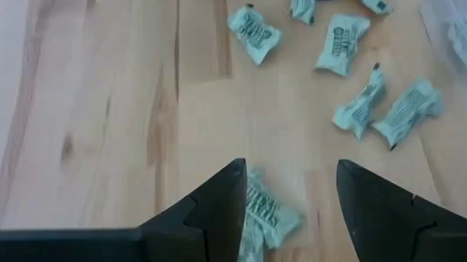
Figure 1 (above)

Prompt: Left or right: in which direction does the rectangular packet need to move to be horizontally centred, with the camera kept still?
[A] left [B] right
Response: [A] left

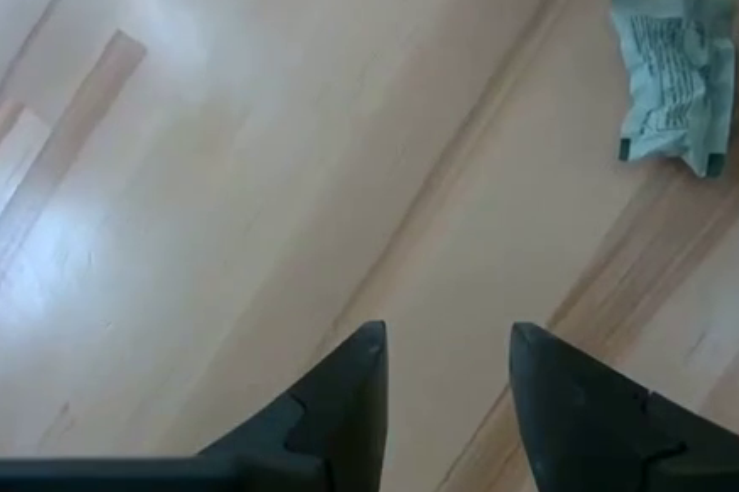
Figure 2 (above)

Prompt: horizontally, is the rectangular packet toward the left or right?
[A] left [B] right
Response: [B] right

